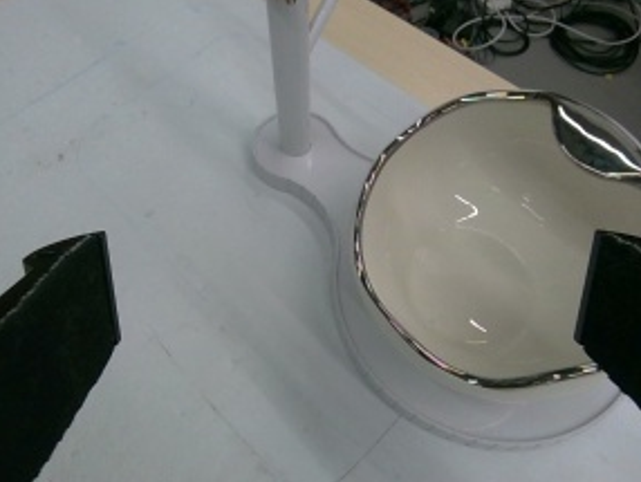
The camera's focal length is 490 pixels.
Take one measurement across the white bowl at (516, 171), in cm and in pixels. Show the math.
Physical size ≈ 12.2 cm
Edges: (422, 363), (592, 108)
Size in the image = sqrt((592 - 422)^2 + (363 - 108)^2) = 306 px
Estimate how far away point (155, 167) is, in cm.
33.2
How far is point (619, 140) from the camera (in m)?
0.184
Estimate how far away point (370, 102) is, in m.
0.352
